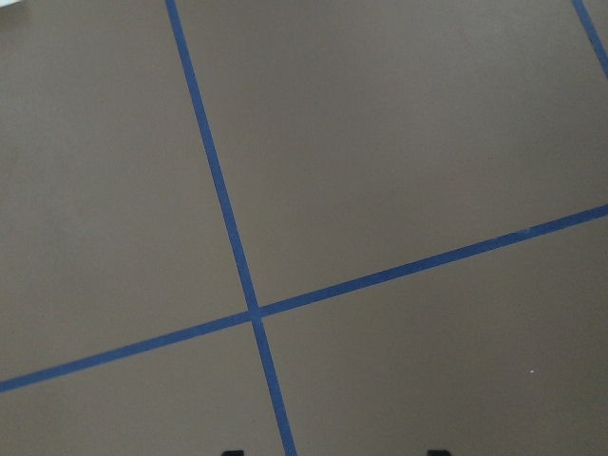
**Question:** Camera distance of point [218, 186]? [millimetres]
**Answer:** 434

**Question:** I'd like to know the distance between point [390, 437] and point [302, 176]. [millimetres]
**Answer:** 252

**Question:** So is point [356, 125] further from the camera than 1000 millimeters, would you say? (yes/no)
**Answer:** No

